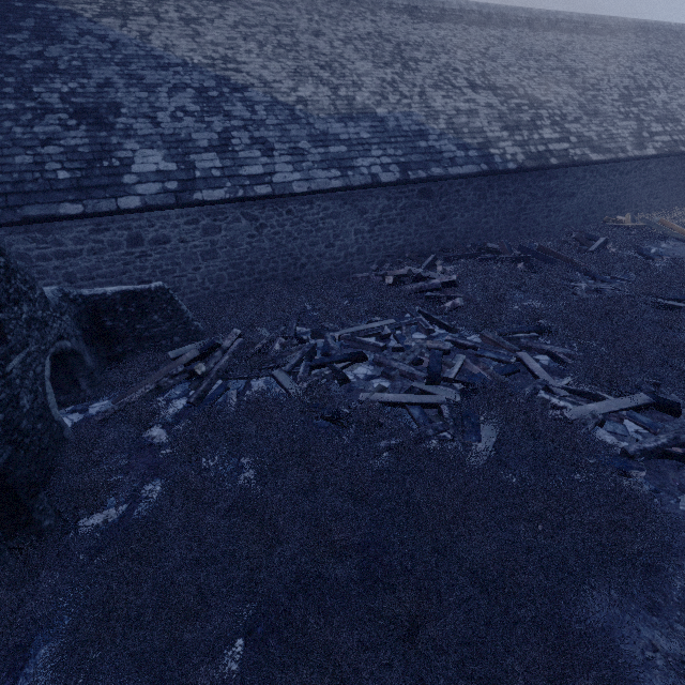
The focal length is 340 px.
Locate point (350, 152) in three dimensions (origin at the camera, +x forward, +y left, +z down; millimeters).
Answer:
(10016, -235, -5556)

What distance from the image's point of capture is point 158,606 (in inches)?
120

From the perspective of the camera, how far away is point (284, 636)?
111 inches

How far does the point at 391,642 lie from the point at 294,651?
0.77m

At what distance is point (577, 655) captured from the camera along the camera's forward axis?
2600 millimetres

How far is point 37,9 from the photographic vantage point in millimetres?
9023

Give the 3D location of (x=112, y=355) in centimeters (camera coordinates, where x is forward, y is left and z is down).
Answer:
(673, 451, 26)

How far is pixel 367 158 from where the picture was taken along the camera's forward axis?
1009 centimetres

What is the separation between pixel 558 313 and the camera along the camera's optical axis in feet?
25.3

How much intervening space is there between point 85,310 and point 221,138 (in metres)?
5.78

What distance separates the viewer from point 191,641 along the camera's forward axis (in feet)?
9.30

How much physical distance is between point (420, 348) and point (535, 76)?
15043 mm

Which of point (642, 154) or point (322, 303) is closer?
point (322, 303)

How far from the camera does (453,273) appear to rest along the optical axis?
10289mm

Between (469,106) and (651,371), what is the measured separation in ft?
36.1

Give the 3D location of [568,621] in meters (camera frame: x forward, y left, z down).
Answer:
(2.98, -1.97, 2.43)

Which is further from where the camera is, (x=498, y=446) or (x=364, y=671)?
(x=498, y=446)

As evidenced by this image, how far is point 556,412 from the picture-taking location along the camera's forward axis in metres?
5.05

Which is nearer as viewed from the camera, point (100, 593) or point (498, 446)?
point (100, 593)

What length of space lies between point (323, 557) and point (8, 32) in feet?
45.3

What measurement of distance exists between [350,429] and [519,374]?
3.31m

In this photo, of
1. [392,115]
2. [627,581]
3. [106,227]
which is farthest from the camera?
[392,115]

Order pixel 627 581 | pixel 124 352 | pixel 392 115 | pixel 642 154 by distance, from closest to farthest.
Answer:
pixel 627 581 < pixel 124 352 < pixel 392 115 < pixel 642 154
